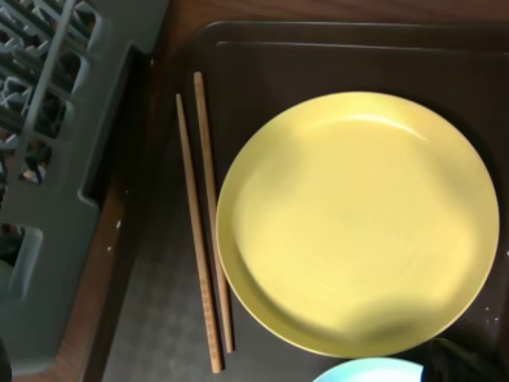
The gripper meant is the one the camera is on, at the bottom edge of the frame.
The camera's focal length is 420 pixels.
gap fingertips the plate at x=359, y=204 (millimeters)	242
